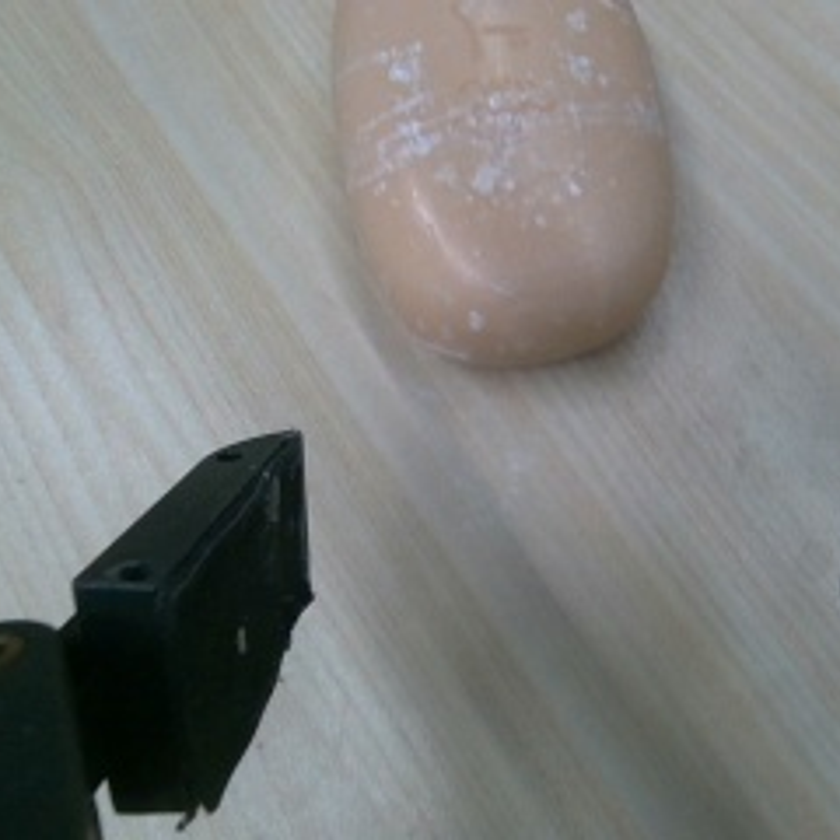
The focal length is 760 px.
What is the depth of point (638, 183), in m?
0.126
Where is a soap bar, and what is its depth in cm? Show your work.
Pixel: (495, 92)
Endpoints: (348, 183), (670, 183)
Size in pixels = 670 - 348 = 322 px
True size ≈ 5.5 cm
Depth = focal length * true size / size in pixels = 760 * 5.5 / 322 = 13.0 cm
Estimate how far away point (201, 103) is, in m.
0.159
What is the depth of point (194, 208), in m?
0.154
